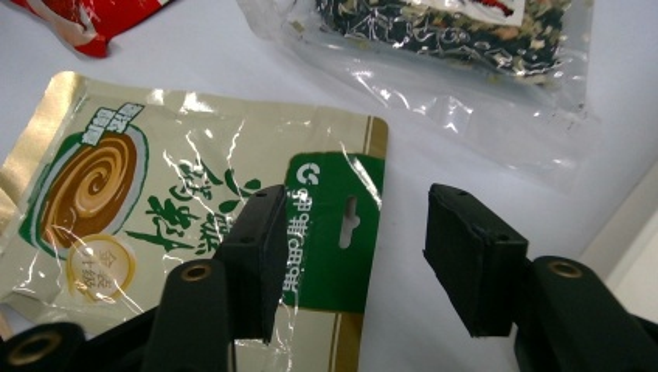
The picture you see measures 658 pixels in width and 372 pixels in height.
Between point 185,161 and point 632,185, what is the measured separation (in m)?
0.218

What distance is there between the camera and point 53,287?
0.143 meters

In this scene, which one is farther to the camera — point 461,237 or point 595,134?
point 595,134

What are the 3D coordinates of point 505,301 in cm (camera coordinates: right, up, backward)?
(3.8, -2.4, -7.2)

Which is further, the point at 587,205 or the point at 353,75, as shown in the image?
the point at 353,75

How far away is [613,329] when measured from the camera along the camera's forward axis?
51 mm

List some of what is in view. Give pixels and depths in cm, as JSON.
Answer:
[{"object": "green-topped pouch", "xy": [185, 233], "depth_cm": 15.3}]

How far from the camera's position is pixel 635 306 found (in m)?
0.136

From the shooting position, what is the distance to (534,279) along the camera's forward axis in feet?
0.211

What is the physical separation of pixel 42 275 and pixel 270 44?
0.543 feet

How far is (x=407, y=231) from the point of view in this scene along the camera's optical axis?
15.8 cm

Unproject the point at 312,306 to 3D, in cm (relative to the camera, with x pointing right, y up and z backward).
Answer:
(-0.6, -4.8, -13.6)

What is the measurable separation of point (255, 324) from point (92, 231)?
0.117 metres

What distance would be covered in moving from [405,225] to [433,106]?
0.231 ft

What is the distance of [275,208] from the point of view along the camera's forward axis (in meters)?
0.091

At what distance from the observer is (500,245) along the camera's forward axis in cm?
6.8

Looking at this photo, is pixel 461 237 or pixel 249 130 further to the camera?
pixel 249 130

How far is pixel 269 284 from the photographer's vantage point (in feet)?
0.252
